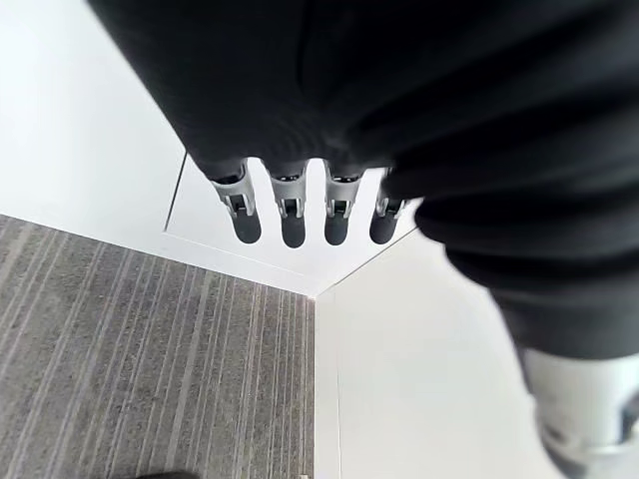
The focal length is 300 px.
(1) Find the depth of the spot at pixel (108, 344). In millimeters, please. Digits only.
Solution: 503
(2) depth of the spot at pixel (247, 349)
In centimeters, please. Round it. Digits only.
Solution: 62
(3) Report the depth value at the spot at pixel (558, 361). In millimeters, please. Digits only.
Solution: 62
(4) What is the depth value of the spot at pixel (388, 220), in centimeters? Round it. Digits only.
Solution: 16
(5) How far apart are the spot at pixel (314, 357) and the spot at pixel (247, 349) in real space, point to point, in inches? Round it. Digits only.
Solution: 6
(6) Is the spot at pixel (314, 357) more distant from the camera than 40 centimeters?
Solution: Yes.
